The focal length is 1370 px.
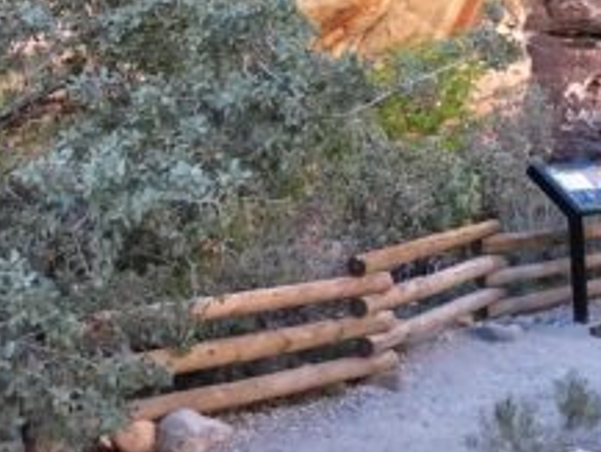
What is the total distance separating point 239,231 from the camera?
504 cm

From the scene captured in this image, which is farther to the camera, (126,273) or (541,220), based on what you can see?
(541,220)

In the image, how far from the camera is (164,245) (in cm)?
414

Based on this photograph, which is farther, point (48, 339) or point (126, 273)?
point (126, 273)

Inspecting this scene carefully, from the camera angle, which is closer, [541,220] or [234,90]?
[234,90]

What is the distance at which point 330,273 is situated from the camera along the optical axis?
32.1 feet

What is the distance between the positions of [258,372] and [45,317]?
5027mm

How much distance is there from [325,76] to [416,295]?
5470 mm

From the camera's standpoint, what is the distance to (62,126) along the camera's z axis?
4.88 m

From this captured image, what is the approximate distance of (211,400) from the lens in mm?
7730

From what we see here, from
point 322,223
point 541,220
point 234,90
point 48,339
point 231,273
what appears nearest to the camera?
point 48,339

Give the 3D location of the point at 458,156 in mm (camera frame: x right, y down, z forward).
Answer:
(1420, -635, 12793)

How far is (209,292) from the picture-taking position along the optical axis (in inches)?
272

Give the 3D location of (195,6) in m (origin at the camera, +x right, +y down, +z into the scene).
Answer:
(-0.35, -0.73, 4.55)

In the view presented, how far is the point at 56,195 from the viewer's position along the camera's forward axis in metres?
3.77

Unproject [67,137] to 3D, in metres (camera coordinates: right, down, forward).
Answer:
(-0.74, -0.28, 4.28)

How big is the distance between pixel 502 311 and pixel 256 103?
7.46m

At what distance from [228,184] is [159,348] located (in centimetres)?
353

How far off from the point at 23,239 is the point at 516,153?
11.1 m

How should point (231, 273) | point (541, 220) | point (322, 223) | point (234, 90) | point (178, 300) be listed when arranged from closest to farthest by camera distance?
point (234, 90)
point (178, 300)
point (231, 273)
point (322, 223)
point (541, 220)

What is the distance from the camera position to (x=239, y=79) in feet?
14.2

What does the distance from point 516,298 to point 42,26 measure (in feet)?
25.4

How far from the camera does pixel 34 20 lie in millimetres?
4367
